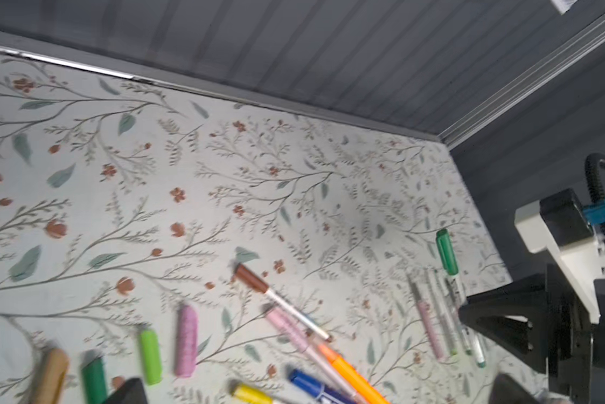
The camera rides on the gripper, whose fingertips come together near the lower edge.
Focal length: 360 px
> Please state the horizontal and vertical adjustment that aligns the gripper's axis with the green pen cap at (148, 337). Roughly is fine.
left: 143 mm, then down: 162 mm
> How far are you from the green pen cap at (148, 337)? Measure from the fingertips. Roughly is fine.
approx. 273 mm
